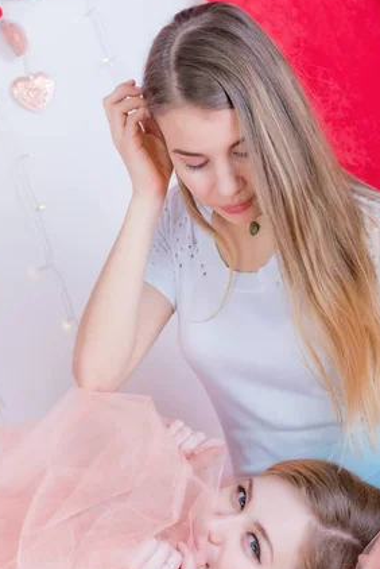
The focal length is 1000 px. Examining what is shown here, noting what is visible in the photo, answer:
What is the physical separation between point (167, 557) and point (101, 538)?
103 millimetres

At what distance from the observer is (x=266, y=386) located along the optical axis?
6.07ft

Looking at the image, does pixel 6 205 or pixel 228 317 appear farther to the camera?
pixel 6 205

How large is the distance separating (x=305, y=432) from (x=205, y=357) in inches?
9.1

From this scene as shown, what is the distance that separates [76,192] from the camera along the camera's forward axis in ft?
7.60

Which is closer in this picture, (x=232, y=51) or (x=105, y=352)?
(x=232, y=51)

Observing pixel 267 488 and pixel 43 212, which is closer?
pixel 267 488

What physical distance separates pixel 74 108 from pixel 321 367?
3.11ft

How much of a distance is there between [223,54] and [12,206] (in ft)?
2.99

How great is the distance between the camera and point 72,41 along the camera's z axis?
2.30 m

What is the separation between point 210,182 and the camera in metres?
1.60

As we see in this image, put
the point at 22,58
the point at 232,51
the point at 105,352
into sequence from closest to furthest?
the point at 232,51 < the point at 105,352 < the point at 22,58

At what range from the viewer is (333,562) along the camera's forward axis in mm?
1521

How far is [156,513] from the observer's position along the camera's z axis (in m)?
1.41

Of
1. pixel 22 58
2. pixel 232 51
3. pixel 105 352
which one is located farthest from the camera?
pixel 22 58

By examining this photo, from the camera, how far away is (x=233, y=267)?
184 cm

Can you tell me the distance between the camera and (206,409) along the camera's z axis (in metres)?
2.46

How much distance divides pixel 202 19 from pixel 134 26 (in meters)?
0.80

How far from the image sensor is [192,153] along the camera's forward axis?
157 centimetres

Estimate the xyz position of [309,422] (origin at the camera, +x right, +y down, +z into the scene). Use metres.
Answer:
(0.22, 0.26, 1.84)

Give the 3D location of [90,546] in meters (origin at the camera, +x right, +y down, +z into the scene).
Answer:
(-0.14, 0.36, 1.35)

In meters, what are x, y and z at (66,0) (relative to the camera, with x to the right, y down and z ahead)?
(-0.28, -0.65, 2.29)

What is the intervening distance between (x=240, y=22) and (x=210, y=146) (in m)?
0.20
